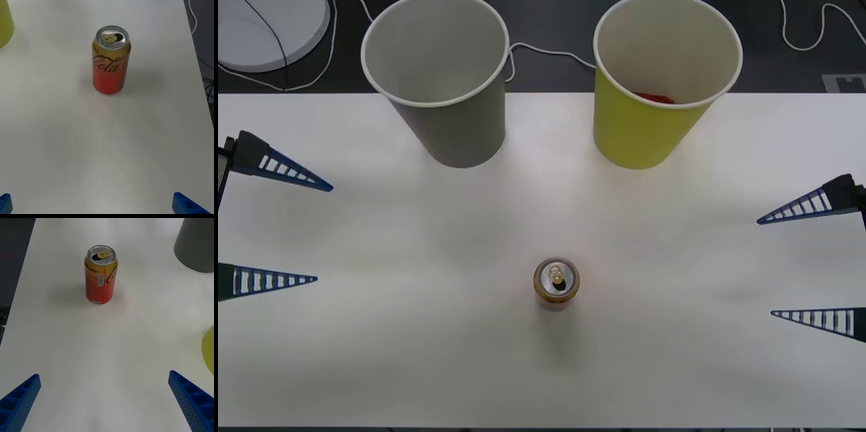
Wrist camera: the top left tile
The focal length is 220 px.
[request] I'd like to know the width of the can at pixel column 111, row 67.
[reply] 6.0 cm
[request] What's the camera depth reading for the can at pixel column 111, row 67?
[reply] 36.4 cm
